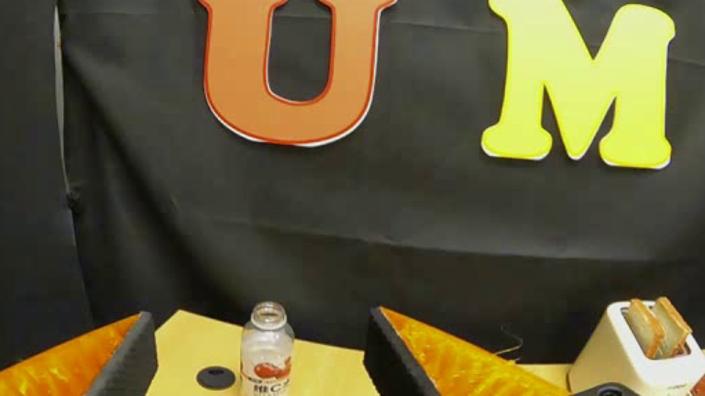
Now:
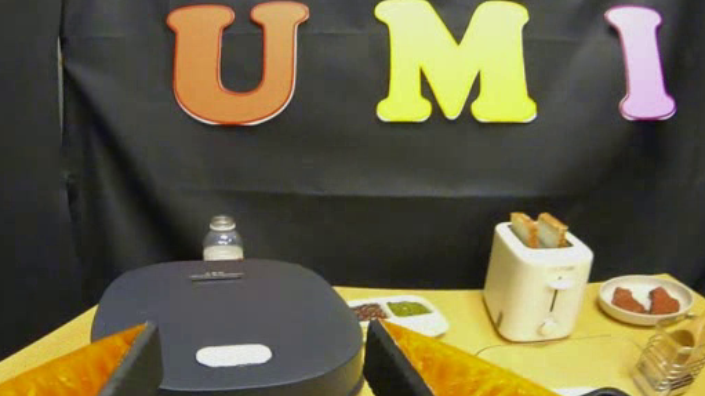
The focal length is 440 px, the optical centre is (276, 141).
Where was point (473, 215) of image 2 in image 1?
[578, 283]
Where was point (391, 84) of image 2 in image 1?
[503, 105]
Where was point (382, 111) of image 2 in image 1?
[489, 141]
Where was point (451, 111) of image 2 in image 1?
[576, 148]
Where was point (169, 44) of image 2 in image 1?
[199, 26]
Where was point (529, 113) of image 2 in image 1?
[662, 158]
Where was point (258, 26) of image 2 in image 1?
[325, 9]
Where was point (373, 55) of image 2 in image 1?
[482, 63]
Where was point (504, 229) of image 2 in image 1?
[615, 312]
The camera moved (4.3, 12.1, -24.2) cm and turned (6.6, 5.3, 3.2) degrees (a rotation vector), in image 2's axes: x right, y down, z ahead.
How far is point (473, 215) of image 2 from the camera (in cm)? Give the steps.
Match in image 1: (578, 283)
Lens distortion: too large to triangulate
Depth by eye ≈ 79.8 cm
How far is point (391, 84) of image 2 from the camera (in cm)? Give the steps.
Match in image 1: (503, 105)
Lens distortion: too large to triangulate
Depth by eye ≈ 84.7 cm
